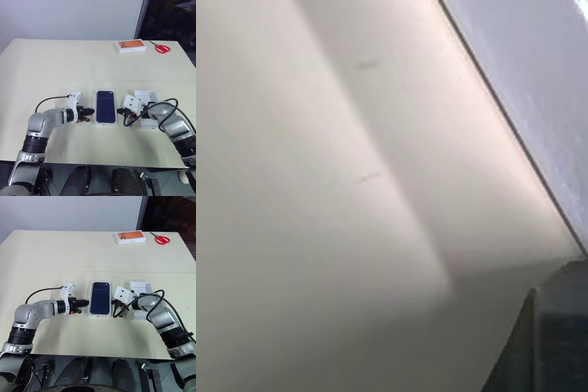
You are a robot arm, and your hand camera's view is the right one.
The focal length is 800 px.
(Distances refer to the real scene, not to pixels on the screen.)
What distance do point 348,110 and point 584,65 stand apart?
0.028 m

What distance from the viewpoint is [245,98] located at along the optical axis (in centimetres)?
9.3

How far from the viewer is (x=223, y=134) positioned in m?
0.090

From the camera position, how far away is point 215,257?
86mm

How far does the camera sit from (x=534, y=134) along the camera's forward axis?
101mm

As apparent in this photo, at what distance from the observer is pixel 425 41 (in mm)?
104

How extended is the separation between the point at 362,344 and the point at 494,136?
0.106 feet

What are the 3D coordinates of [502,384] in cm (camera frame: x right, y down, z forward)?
(1.0, 1.7, 6.9)

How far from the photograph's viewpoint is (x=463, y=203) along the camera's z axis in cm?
9.8

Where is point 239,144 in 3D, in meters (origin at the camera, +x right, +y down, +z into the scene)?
(-0.016, -0.006, 0.090)

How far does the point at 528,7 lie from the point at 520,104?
0.012 m

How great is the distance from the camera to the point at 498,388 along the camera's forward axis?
0.069 meters

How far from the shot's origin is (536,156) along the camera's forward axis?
0.102m

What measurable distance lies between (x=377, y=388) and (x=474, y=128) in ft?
0.115

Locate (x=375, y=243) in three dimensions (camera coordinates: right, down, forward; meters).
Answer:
(-0.002, 0.005, 0.093)

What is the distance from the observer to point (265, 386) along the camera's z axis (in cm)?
8.3

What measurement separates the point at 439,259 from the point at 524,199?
15 millimetres

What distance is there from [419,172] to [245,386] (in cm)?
3.2
